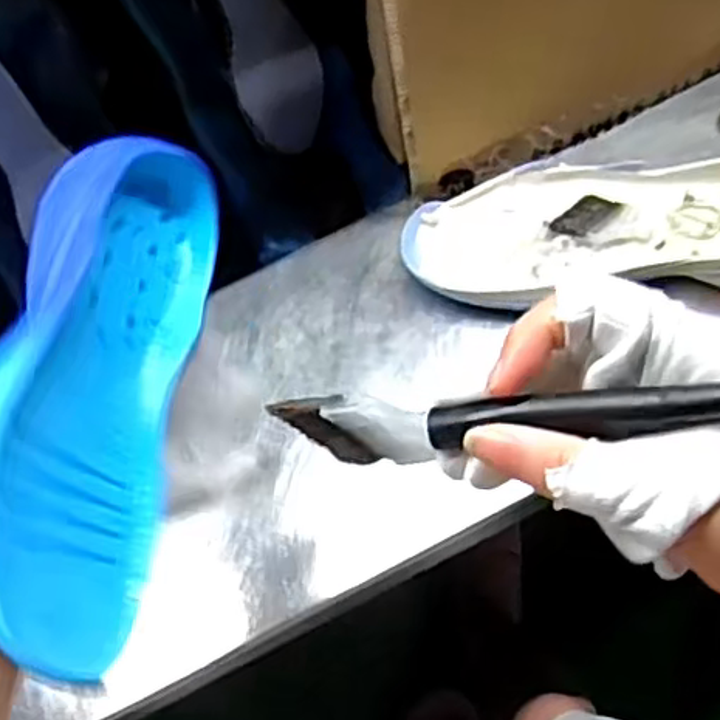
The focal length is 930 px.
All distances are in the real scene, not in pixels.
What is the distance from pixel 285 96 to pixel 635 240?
1.037 feet

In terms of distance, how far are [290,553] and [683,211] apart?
350 mm

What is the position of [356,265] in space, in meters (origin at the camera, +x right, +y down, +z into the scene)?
(-0.002, -0.066, 0.677)

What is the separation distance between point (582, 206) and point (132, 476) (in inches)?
15.27

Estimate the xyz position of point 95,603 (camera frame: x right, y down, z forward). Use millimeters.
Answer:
(-104, 96, 359)

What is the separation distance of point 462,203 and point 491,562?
73.2cm

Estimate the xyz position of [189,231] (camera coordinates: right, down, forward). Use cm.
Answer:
(-8.0, -5.9, 44.3)

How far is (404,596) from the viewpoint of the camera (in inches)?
48.87

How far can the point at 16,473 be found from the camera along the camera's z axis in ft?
1.146

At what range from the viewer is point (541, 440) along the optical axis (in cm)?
28.5

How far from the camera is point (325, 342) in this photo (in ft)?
2.147

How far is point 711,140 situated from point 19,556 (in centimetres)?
57.1

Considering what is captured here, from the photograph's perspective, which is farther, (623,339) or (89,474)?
(89,474)

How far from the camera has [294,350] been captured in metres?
0.652

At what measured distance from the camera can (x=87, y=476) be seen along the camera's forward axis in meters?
0.373

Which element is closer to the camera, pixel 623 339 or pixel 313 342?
pixel 623 339

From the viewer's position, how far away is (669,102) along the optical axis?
0.711 meters

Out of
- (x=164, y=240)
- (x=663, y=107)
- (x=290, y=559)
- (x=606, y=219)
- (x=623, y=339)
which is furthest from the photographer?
(x=663, y=107)

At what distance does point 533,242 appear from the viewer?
0.643 meters

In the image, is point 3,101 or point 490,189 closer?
point 490,189

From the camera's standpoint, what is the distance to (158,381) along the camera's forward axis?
406 millimetres

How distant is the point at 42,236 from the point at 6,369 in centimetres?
6.3

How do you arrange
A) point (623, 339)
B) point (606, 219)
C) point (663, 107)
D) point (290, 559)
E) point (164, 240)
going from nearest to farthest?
point (623, 339) → point (164, 240) → point (290, 559) → point (606, 219) → point (663, 107)
